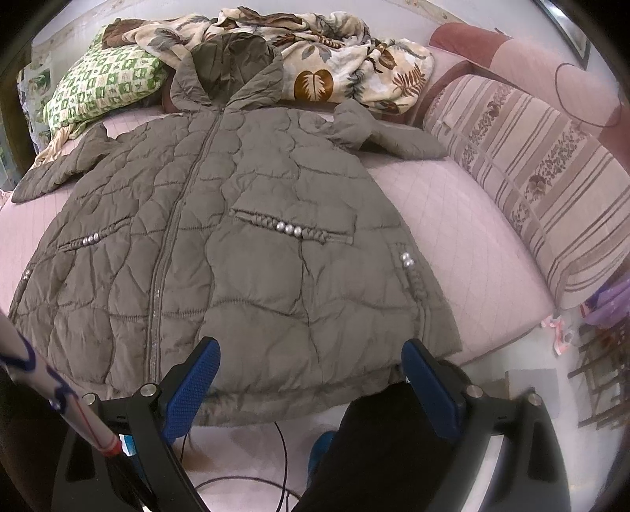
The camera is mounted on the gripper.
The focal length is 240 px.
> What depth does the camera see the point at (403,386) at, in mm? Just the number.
222
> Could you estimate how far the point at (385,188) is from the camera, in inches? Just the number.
15.3
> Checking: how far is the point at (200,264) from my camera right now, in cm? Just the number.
20.9
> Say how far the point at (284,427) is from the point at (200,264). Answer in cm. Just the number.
49.2
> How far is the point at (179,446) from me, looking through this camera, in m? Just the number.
0.428
